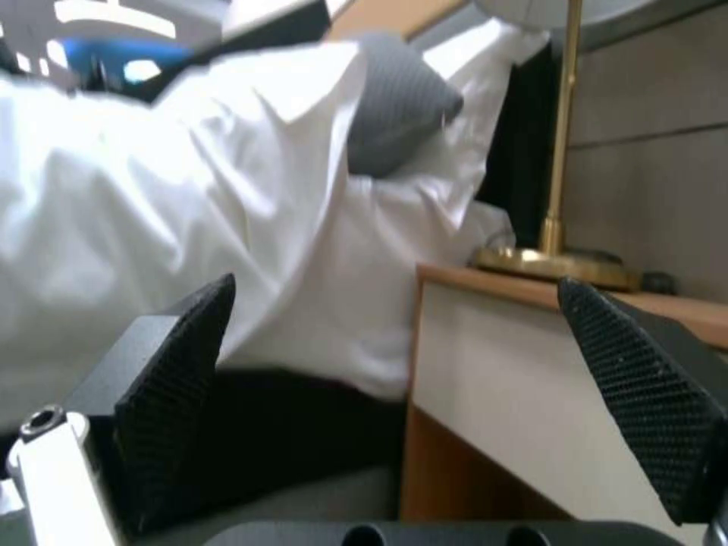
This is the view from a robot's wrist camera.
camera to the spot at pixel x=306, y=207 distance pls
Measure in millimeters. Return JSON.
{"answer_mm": 368}

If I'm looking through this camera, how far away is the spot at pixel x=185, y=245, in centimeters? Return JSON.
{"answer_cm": 32.5}

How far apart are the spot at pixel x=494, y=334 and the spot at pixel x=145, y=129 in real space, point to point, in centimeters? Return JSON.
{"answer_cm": 37.2}

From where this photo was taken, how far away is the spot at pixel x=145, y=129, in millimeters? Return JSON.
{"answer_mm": 340}

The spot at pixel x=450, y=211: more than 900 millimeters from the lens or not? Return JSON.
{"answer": false}

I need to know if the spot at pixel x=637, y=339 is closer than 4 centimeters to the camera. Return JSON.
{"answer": false}

